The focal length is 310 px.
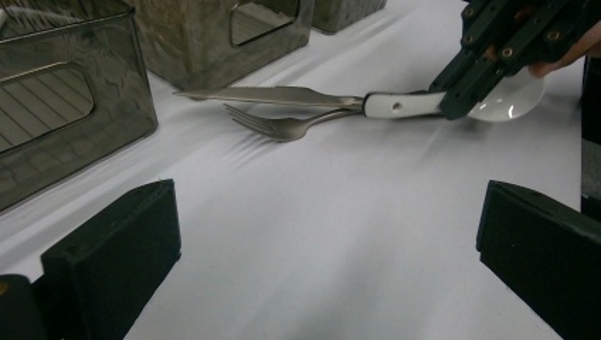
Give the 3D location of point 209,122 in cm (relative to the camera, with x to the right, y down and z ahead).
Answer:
(-6.5, -3.4, 21.9)

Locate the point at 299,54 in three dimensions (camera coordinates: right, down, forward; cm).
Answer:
(-0.1, -11.3, 30.1)

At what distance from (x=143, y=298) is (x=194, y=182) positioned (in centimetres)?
11.7

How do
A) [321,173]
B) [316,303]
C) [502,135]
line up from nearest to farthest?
[316,303] < [321,173] < [502,135]

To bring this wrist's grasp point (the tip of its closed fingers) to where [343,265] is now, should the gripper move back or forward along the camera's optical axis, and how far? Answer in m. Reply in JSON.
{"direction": "forward", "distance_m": 0.047}

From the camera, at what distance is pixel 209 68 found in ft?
0.726

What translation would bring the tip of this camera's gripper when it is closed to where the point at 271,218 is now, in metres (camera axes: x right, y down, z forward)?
(-0.026, 0.020, 0.059)

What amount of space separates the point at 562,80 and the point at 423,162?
9.98 inches

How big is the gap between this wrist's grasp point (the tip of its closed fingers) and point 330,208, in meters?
0.072

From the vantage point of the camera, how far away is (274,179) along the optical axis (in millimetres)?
192

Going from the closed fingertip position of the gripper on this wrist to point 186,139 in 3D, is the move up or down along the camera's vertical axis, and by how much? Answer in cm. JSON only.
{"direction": "up", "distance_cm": 2.8}

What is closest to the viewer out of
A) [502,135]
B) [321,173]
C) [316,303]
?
[316,303]

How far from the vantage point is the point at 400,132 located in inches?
9.46

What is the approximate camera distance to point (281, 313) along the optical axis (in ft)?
0.460

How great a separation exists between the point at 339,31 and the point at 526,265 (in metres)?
0.331

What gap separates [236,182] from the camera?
0.614 ft

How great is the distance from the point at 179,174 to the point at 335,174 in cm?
9.7

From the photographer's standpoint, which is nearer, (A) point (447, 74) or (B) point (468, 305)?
(B) point (468, 305)

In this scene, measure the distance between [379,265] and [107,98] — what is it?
6.76 inches

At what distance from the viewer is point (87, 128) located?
16.5 cm

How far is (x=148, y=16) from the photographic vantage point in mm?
207

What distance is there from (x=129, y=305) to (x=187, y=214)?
104 millimetres

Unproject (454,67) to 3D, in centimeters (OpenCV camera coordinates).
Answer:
(10.5, -7.0, 20.9)

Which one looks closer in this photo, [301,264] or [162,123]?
[301,264]

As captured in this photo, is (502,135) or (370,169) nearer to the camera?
(370,169)

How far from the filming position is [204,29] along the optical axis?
200mm

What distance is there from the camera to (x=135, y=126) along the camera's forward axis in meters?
0.190
